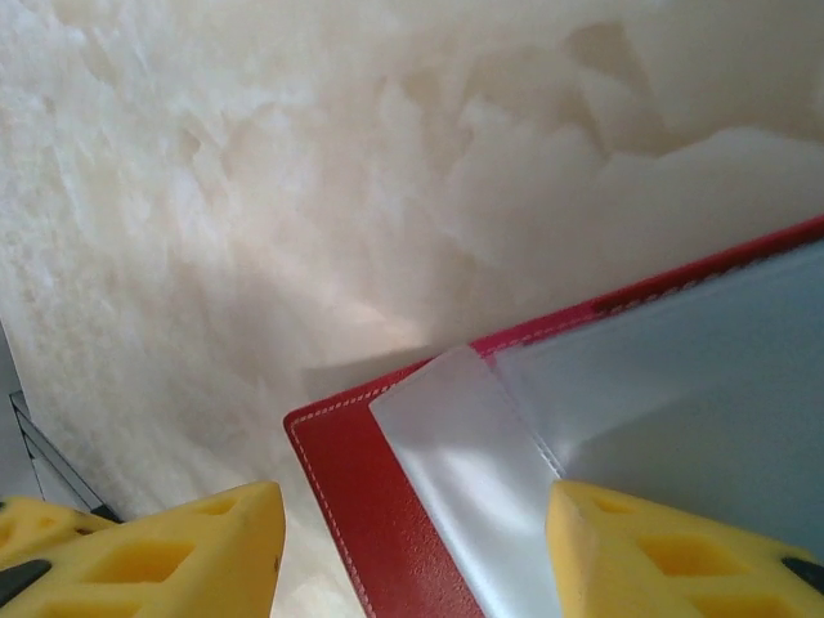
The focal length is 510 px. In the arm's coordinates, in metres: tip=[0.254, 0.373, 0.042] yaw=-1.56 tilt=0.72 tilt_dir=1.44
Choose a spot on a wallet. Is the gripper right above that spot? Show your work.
Wallet: at (619, 380)
Spot straight below the gripper: (447, 479)
Gap right in the picture ~ 0.025 m
Gap up in the picture ~ 0.025 m
Picture right, in the arm's axes = (cos(yaw), sin(yaw)) = (cos(-1.56), sin(-1.56)) = (0.011, -1.000)
Picture up, in the arm's axes = (-sin(yaw), cos(yaw)) = (1.000, 0.011)
Move = gap right * picture right + gap up * picture up = 0.025 * (0.011, -1.000) + 0.025 * (1.000, 0.011) = (0.025, -0.025) m
New position = tip + move = (0.254, 0.373) + (0.025, -0.025) = (0.279, 0.348) m
Length of the move = sqrt(0.025**2 + (-0.025)**2) = 0.035 m
Lined up (within 0.02 m)? 0.035 >= 0.02, so no
